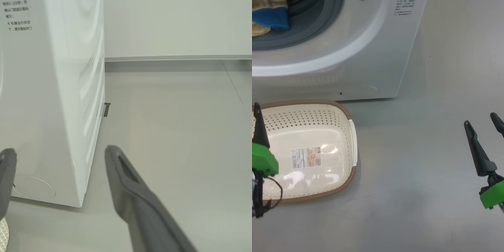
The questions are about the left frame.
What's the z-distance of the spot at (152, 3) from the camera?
29.4 inches.
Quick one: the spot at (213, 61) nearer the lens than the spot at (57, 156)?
No.
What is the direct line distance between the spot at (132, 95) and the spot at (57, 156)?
19.7 inches.
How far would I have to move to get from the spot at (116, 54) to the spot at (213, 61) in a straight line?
15.3 inches.
